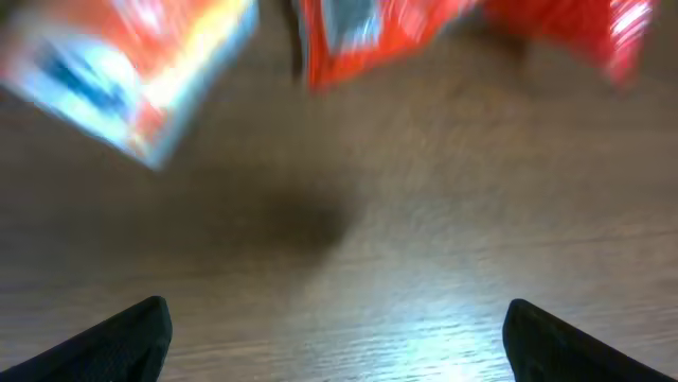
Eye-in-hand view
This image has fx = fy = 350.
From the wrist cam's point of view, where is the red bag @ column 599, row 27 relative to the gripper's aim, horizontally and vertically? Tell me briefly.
9.1 cm to the right and 7.3 cm up.

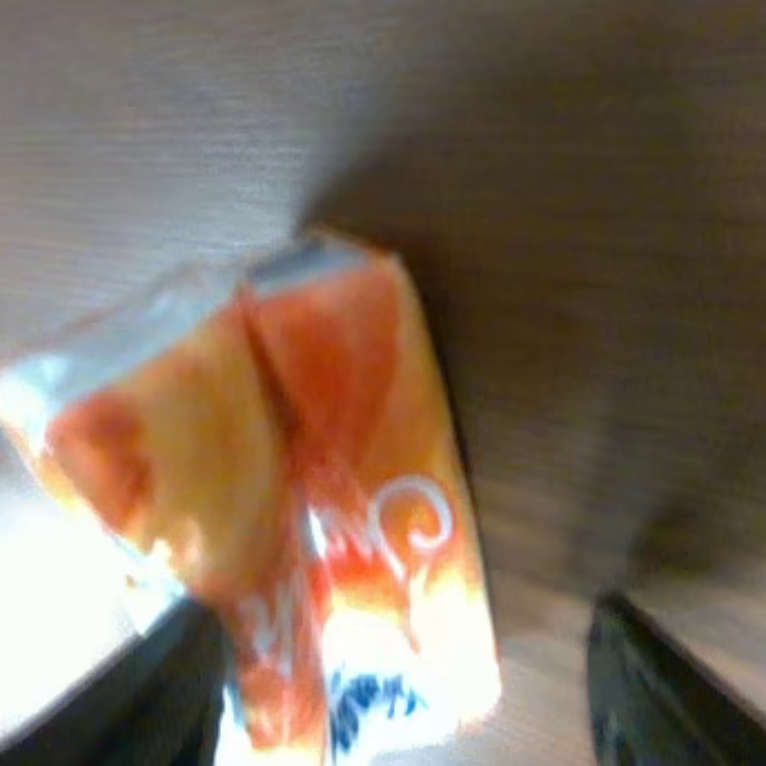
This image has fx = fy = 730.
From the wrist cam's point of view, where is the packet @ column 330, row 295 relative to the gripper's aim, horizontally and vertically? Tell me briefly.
0.8 cm to the left and 4.4 cm up.

